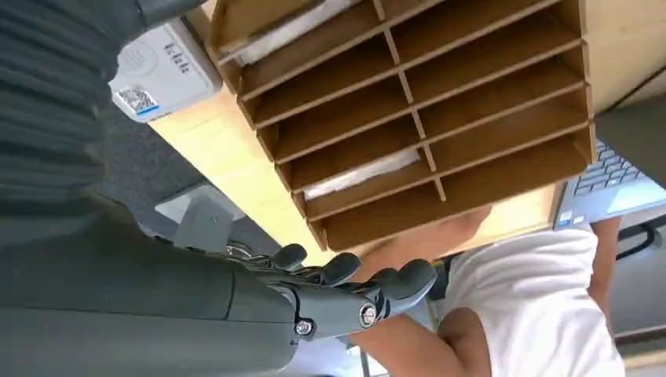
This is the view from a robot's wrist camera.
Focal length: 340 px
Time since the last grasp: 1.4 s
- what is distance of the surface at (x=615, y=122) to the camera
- The depth is 36.7 cm.
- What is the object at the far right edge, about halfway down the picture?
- A laptop
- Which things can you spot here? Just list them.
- Robotic hand, slotted brown organizer, wooden table, laptop, person, white device with a QR code
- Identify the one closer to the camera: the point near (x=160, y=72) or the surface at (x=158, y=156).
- I'd say the point near (x=160, y=72).
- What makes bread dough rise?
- Yeast
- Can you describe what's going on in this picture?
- A dark robotic hand reaches in from the left, near a brown organizer divided into many slots on a light wooden table. A person in a white top is on the far side, with an arm close to the organizer. Part of a laptop shows at the right.
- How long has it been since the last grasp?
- 1.4 s
